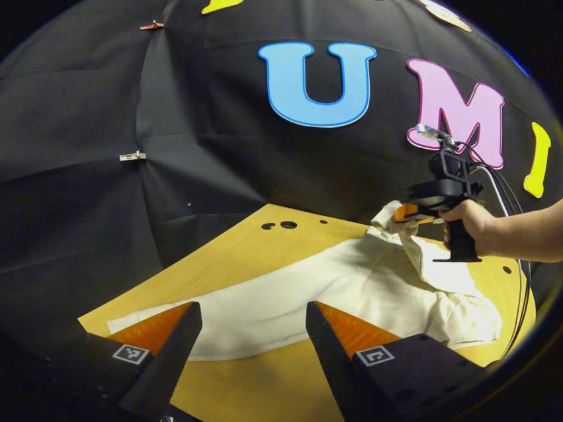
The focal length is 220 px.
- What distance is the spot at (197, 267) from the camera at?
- 16.6 in.
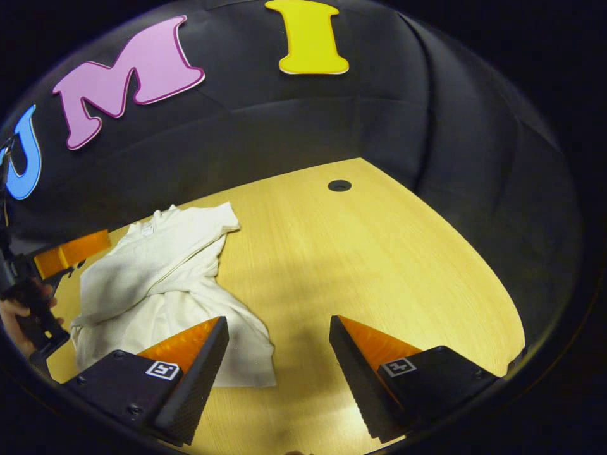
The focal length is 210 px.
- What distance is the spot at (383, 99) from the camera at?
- 17.8 in.
